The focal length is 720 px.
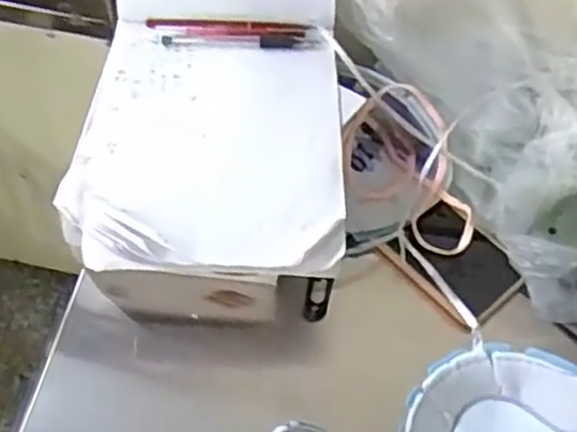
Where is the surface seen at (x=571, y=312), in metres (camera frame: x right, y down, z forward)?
(0.229, 0.079, 0.590)

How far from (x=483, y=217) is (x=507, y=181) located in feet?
0.149

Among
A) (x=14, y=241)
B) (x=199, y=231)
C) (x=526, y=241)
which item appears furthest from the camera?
(x=14, y=241)

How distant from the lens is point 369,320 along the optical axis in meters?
0.642

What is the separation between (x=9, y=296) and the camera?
1.410 meters

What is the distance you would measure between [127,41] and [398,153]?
0.263 meters

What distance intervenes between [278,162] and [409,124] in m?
0.145

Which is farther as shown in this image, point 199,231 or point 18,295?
point 18,295

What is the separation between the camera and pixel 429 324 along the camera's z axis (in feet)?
2.126

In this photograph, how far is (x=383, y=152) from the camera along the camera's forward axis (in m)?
0.668

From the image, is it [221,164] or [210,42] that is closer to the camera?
[221,164]

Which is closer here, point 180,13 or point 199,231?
point 199,231

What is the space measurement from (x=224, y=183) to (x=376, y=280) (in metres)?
0.181

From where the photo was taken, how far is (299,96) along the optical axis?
593 millimetres

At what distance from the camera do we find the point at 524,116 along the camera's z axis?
0.645 metres

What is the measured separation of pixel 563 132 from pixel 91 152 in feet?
1.326

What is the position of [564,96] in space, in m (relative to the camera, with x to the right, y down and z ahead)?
(0.251, -0.109, 0.662)

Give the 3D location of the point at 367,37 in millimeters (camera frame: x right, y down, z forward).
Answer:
(72, -162, 660)

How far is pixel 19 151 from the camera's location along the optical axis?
121.2cm

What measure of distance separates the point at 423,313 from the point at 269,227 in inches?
7.98

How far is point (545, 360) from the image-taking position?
1.423 feet

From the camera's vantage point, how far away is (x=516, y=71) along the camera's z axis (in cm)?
64.9

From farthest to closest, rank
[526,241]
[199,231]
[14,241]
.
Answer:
[14,241] → [526,241] → [199,231]
